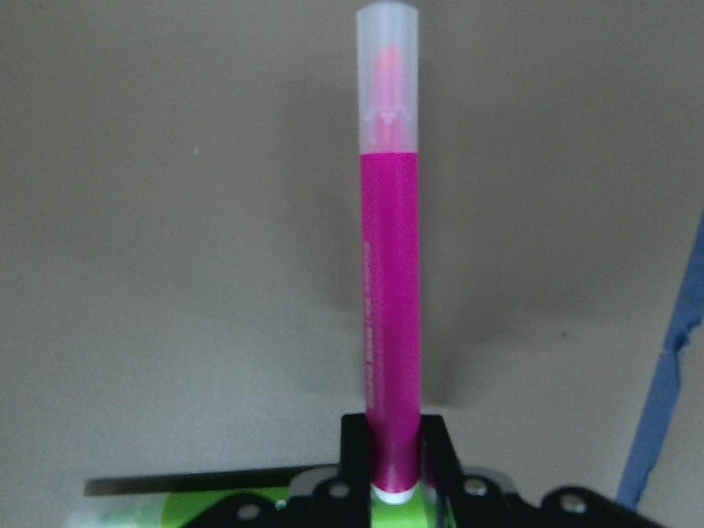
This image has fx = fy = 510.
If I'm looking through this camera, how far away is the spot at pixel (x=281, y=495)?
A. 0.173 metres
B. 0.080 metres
A. 0.173 metres
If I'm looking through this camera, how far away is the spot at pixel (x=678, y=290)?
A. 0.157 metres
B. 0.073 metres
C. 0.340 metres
A. 0.157 metres
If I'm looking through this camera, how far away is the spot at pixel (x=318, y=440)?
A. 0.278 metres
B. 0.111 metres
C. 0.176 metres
C. 0.176 metres
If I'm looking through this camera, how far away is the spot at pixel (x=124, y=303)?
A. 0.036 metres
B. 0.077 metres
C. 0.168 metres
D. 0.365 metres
C. 0.168 metres
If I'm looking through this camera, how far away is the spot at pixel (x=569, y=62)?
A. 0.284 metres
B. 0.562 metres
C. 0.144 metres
C. 0.144 metres
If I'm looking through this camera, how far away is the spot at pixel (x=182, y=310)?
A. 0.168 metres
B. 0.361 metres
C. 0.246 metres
A. 0.168 metres
